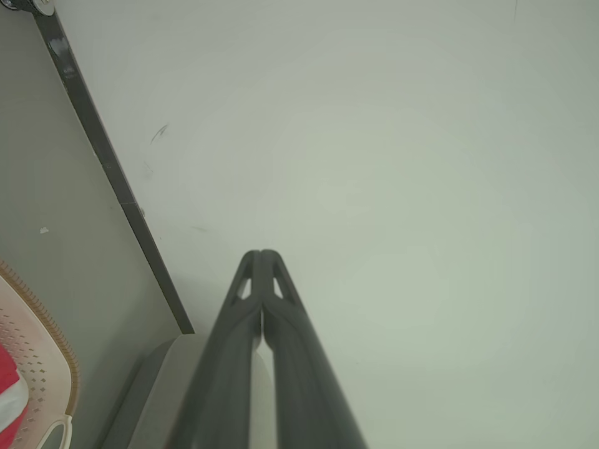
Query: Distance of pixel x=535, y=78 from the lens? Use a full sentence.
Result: In camera coordinates, pixel x=535, y=78 has a depth of 22.4 in.
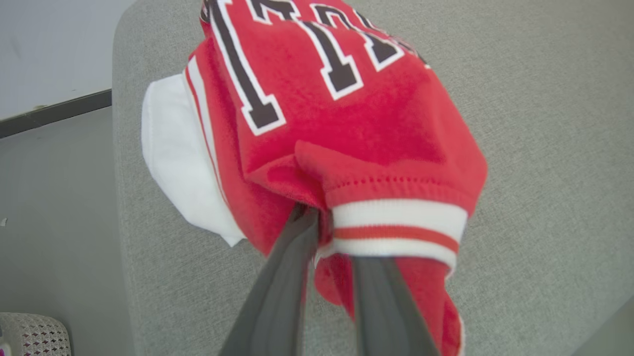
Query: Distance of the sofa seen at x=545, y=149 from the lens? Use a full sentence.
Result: In camera coordinates, the sofa seen at x=545, y=149 has a depth of 7.7 in.
